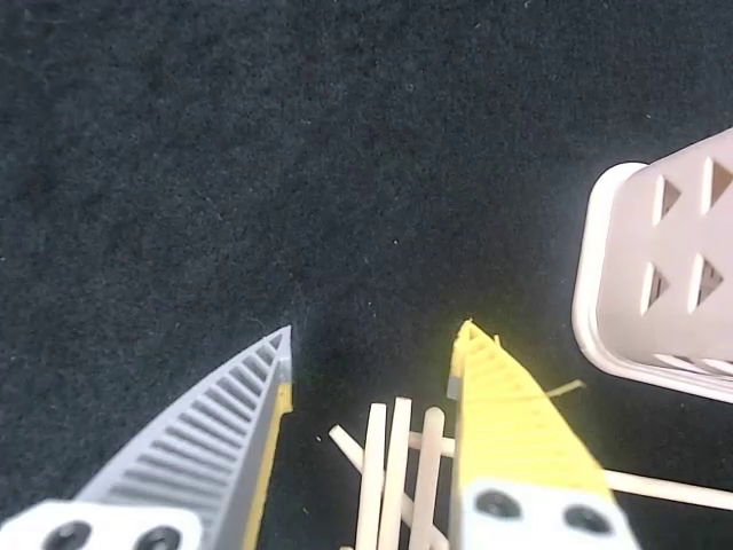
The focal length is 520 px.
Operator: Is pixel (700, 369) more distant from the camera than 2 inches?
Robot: yes
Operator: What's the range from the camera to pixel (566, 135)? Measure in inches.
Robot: 6.9 inches
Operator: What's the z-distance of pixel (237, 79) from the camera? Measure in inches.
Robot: 6.1 inches
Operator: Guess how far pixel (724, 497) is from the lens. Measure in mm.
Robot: 170 millimeters
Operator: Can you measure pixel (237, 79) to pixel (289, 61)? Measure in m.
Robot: 0.017 meters
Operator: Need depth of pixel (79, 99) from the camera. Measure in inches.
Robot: 5.6 inches
